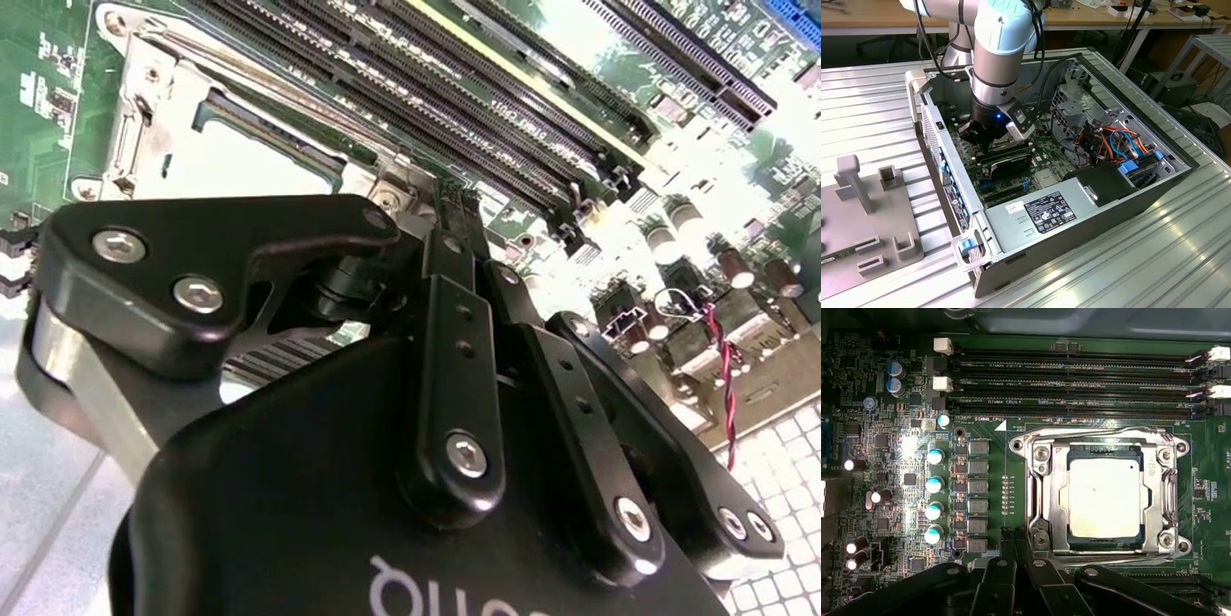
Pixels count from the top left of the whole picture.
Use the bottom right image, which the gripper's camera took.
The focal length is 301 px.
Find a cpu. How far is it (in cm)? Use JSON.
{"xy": [1105, 498], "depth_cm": 16.3}
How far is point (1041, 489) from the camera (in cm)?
16.4
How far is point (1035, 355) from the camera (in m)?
0.171
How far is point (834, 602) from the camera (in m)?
0.160
